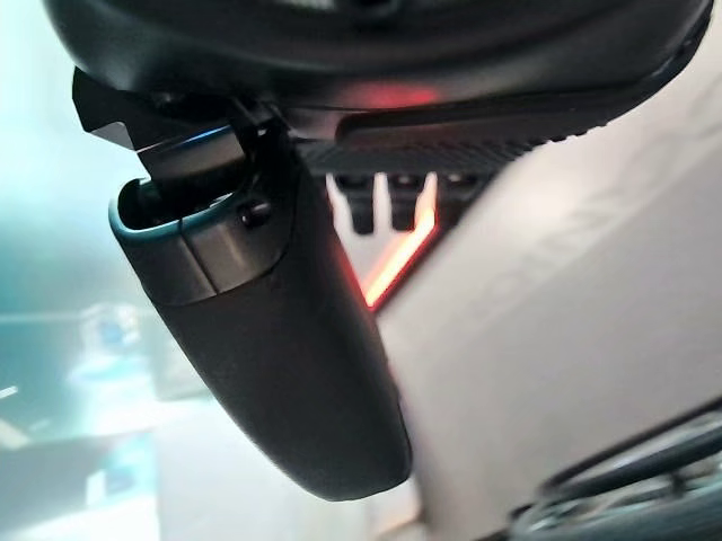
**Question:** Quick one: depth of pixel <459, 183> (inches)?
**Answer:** 5.0

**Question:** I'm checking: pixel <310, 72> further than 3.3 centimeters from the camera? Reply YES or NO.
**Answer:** YES

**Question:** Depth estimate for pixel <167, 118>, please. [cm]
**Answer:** 5.4

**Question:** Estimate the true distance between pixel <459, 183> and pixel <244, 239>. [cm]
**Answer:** 9.3

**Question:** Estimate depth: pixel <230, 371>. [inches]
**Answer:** 2.7

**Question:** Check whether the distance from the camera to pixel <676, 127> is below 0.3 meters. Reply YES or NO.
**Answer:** NO

